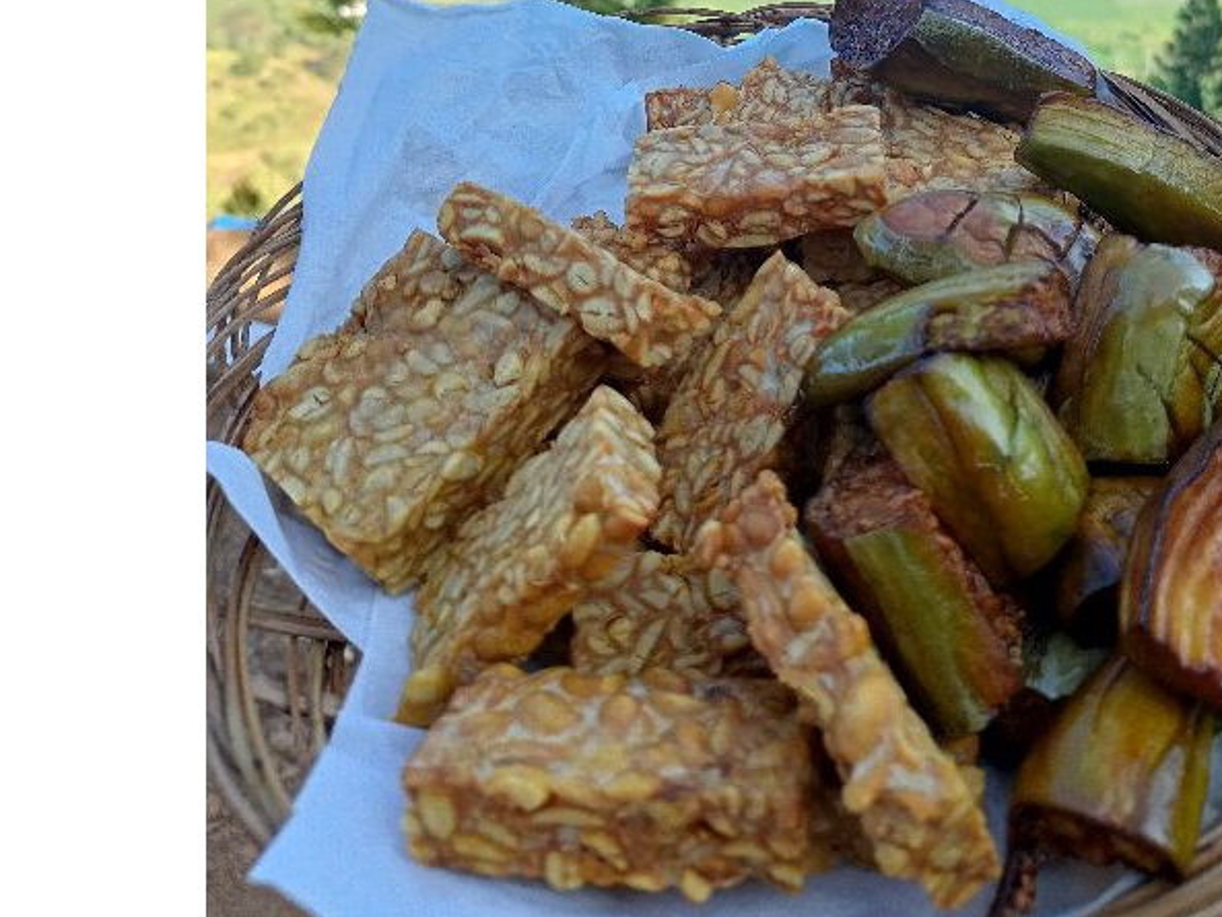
Operator: Checking: how far is the caramelized fried snack at column 854, row 703 from my camera right now?
[A] 224 mm
[B] 114 mm
[C] 440 mm
[D] 865 mm
Robot: C
